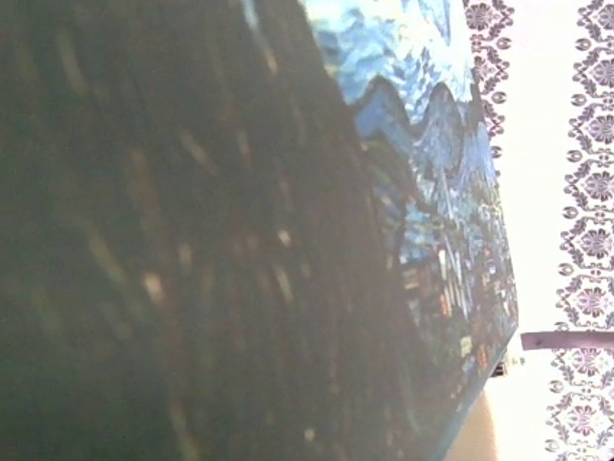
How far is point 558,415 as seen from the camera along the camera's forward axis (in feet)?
1.95

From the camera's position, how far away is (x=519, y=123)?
2.099 feet

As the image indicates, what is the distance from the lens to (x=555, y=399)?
59.8 cm

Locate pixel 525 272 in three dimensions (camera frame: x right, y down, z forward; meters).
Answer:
(0.226, 0.045, 0.618)

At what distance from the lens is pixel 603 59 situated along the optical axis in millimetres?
638

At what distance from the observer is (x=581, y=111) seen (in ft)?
2.08

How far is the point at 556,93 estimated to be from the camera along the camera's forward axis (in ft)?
2.10

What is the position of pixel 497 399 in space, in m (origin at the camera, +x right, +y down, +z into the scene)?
(0.197, 0.176, 0.604)

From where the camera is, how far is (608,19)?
642mm

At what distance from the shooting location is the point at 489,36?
65.5 centimetres

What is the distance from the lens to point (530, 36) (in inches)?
25.59

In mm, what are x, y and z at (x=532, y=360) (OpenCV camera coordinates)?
(231, 135, 606)
